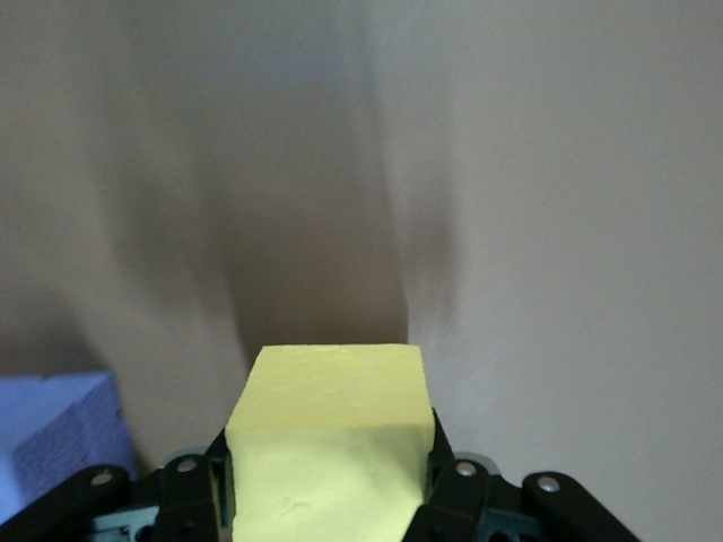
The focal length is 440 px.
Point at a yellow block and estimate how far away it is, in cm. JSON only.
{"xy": [330, 429], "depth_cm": 11.9}
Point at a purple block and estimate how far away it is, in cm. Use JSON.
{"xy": [61, 422], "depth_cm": 16.8}
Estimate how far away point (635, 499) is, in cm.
21.0
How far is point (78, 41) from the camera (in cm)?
16.5
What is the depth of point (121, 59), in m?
0.166
